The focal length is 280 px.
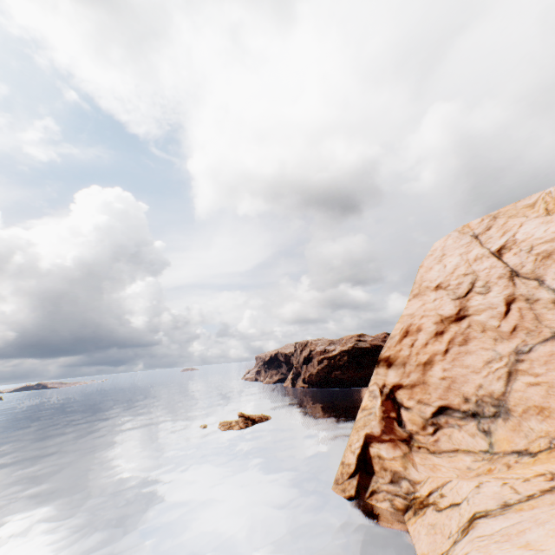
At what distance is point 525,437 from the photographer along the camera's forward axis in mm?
22234

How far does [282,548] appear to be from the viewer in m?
18.8

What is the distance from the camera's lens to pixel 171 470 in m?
33.7

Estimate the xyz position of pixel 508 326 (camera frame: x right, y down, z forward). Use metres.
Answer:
(22.73, 4.82, 27.30)

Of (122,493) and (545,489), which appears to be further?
(122,493)

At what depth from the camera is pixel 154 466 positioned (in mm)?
35656

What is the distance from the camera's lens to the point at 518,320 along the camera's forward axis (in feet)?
88.2

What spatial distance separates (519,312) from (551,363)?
571 centimetres

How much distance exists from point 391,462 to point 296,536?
33.1 ft

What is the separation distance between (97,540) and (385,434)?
2569 centimetres

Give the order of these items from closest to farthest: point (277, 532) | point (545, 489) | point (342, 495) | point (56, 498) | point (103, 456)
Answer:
point (545, 489) < point (277, 532) < point (342, 495) < point (56, 498) < point (103, 456)

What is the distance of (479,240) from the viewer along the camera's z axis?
34656 mm

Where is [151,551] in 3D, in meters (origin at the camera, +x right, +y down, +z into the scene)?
(-8.97, 19.46, 19.73)

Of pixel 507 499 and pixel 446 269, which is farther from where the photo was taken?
pixel 446 269

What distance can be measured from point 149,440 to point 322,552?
39715 millimetres

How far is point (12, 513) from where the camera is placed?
26.6m

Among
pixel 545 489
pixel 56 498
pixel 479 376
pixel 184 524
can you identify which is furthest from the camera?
pixel 56 498

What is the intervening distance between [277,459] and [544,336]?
3065cm

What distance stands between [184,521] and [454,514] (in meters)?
20.4

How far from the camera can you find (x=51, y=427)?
65625 millimetres

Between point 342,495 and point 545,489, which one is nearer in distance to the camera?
point 545,489

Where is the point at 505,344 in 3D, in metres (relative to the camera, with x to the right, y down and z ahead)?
(21.93, 6.47, 26.73)

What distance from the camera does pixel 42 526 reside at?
946 inches
